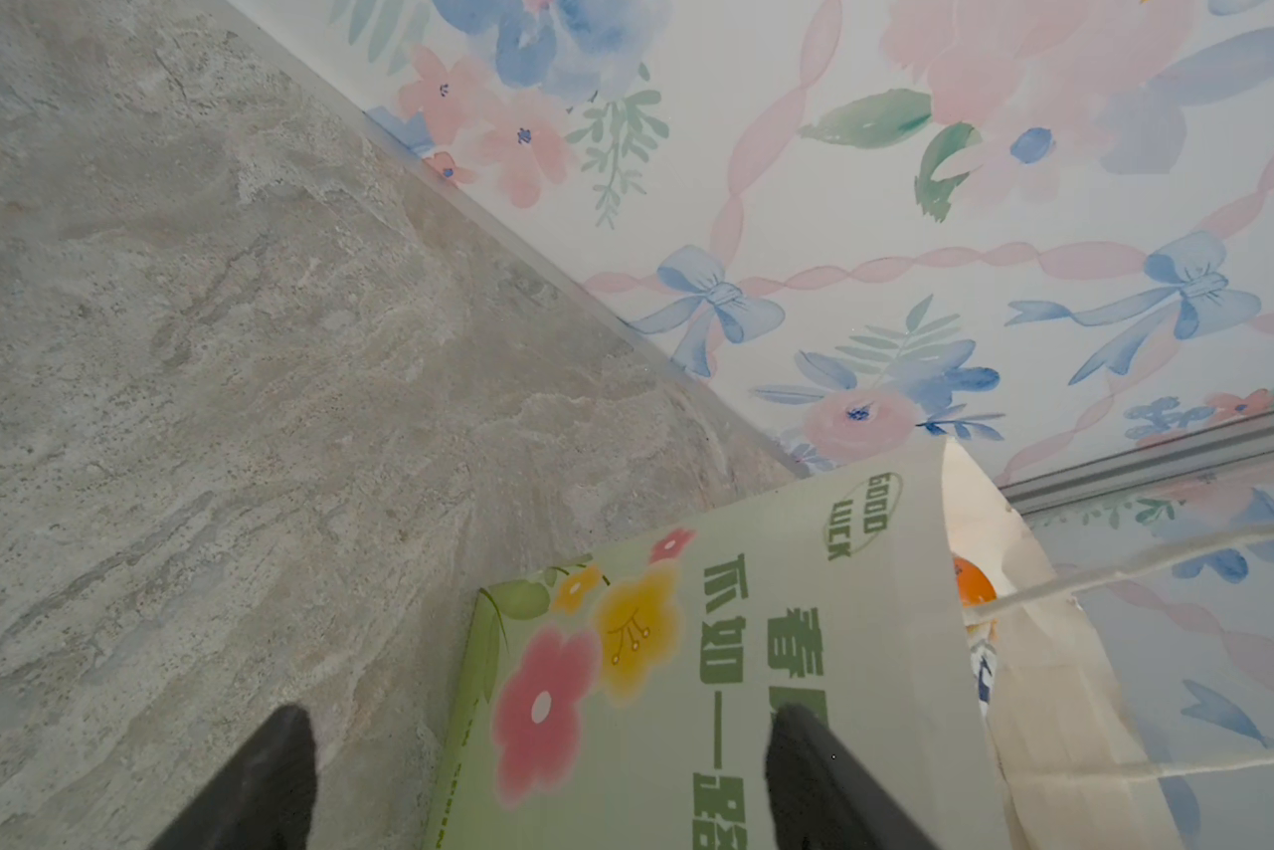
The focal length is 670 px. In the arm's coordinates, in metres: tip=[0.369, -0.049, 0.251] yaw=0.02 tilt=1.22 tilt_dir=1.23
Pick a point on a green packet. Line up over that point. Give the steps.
Green packet: pixel (640, 656)
Going straight down, the gripper lands at: (75, 817)
Gap right in the image ≈ 0.142 m
Gap up in the image ≈ 0.046 m
Image right, in the arm's axes = (cos(yaw), sin(yaw)) = (cos(0.02), sin(0.02)) = (1.000, 0.020)
Image up, in the arm's axes = (-sin(yaw), cos(yaw)) = (-0.020, 1.000)
Move = gap right · image right + gap up · image up = 0.142 · (1.000, 0.020) + 0.046 · (-0.020, 1.000) = (0.141, 0.049) m
Target = tip + move = (0.369, -0.049) + (0.141, 0.049) = (0.510, 0.000) m
Length of the move = √(0.141² + 0.049²) = 0.149 m
Lined up to begin with (within 0.02 m)? 0.149 ≥ 0.02, so no
